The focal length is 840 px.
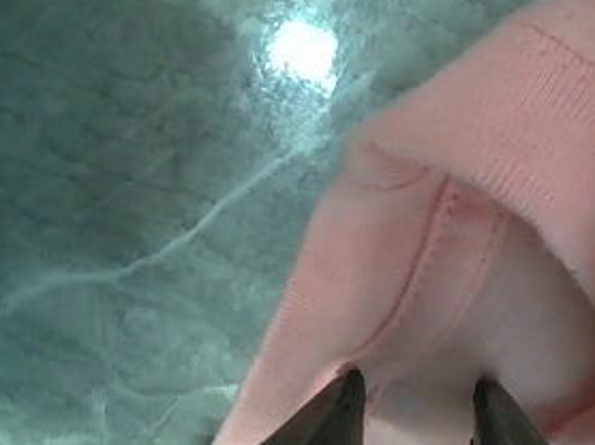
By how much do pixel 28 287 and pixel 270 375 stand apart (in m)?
0.045

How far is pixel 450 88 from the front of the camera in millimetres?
121

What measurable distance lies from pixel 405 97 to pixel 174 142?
0.037 m

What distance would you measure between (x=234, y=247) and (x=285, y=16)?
1.58 inches

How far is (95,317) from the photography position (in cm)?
15.7

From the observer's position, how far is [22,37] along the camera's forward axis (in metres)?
0.134

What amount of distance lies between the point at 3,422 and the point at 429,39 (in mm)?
115

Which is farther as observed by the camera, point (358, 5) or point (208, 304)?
point (208, 304)

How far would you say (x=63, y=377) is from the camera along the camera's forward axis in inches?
6.54

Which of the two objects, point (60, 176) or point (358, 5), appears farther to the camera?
point (60, 176)

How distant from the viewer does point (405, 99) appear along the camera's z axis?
4.87 inches

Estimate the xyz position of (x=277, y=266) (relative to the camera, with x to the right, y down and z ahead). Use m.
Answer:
(-0.003, 0.008, 0.143)

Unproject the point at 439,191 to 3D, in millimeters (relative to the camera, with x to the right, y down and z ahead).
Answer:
(23, -5, 133)

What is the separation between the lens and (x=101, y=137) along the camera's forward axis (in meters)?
0.139

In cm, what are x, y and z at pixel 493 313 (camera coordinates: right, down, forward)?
(3.3, 1.6, 14.0)

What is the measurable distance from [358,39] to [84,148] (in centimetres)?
4.8

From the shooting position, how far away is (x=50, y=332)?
161 mm

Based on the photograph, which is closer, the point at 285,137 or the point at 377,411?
the point at 285,137

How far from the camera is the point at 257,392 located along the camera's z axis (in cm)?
15.6

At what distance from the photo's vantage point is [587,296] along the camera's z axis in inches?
5.24
